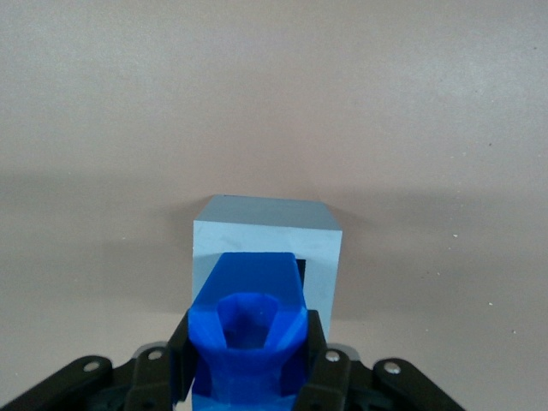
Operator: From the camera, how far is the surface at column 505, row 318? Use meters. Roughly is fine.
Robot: 0.31 m
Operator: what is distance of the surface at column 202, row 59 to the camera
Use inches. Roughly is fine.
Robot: 10 in
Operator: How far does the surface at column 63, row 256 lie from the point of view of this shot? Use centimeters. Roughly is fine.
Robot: 28 cm
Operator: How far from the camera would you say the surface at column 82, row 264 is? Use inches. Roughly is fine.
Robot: 11 in
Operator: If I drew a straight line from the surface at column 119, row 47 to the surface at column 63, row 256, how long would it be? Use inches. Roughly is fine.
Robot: 7 in
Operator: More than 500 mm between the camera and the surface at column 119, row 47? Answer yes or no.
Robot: No
